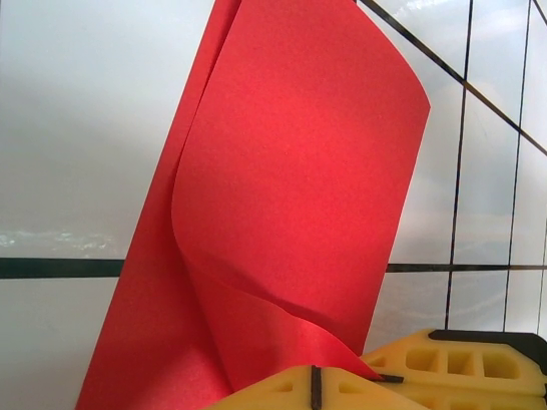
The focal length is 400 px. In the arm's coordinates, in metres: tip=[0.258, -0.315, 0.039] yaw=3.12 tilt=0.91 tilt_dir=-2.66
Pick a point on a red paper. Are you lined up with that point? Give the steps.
Red paper: pixel (253, 273)
Going straight down, the gripper lands at: (250, 362)
Offset right in the image: about 0.005 m
Offset up in the image: about 0.024 m
Image right, in the arm's axes = (cos(yaw), sin(yaw)) = (cos(3.12), sin(3.12)) = (-1.000, 0.022)
Image up, in the arm's axes = (-sin(yaw), cos(yaw)) = (-0.022, -1.000)
Move = offset right * image right + offset up * image up = 0.005 * (-1.000, 0.022) + 0.024 * (-0.022, -1.000) = (-0.006, -0.024) m
Goal = tip + move = (0.258, -0.315) + (-0.006, -0.024) = (0.252, -0.339) m
Distance to move = sqrt((-0.006)^2 + (-0.024)^2) = 0.025 m
Lined up (within 0.02 m)? 0.025 >= 0.02, so no
